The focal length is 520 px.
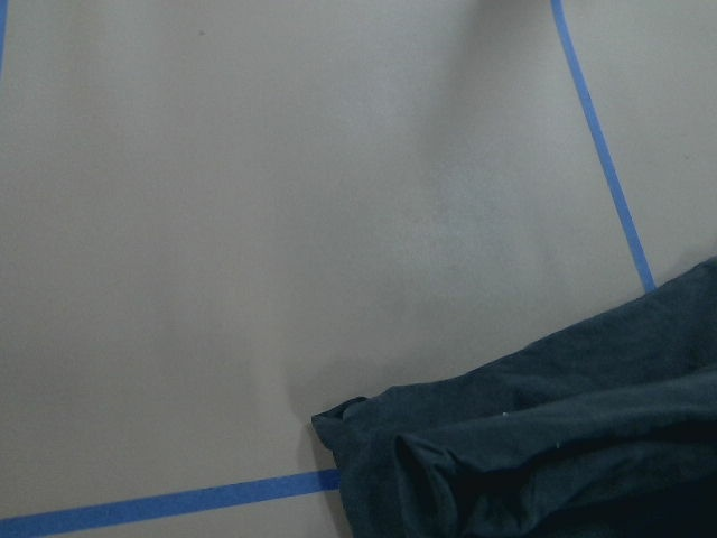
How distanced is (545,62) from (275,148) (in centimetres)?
22.3

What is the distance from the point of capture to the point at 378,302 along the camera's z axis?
304 millimetres

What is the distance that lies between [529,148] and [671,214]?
0.373 feet

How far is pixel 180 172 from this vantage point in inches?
12.09

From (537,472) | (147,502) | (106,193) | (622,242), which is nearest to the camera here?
(147,502)

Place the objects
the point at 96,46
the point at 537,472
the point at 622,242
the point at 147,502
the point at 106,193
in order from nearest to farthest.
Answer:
the point at 147,502, the point at 537,472, the point at 106,193, the point at 96,46, the point at 622,242

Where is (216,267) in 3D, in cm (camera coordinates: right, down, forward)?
(-8.0, -0.3, 29.2)

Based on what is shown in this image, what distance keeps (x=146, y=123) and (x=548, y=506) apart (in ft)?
1.019

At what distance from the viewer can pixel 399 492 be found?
25.7 cm

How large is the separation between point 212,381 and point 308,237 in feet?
0.322

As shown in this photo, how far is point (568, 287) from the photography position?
0.334 meters

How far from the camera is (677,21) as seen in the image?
0.446m

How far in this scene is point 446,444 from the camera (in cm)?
26.6

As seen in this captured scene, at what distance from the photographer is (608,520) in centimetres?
27.8

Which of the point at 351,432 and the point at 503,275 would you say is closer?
the point at 351,432

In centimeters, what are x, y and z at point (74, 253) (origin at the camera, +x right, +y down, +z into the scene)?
(-15.2, -1.0, 27.9)

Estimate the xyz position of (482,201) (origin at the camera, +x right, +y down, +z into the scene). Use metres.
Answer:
(0.081, -0.047, 0.343)

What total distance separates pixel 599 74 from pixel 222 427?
1.226 feet

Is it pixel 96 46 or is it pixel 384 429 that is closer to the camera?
pixel 384 429

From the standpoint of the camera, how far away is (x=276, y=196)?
0.314 metres

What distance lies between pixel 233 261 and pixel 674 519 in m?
0.282

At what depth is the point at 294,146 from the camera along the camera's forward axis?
0.328 m
